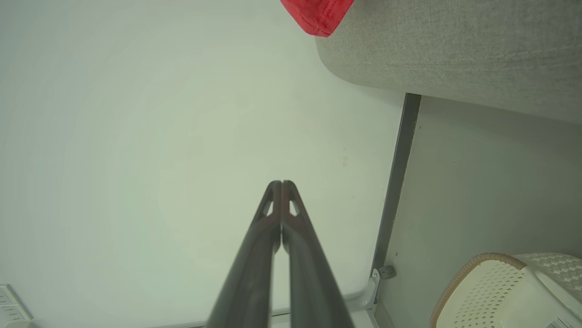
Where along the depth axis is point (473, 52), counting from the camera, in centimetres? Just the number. 13.4
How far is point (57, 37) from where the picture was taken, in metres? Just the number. 0.416
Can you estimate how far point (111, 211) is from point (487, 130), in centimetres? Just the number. 93.9
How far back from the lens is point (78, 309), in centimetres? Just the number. 74.0
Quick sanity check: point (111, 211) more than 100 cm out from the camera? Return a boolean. false
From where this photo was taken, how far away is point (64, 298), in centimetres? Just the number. 70.6
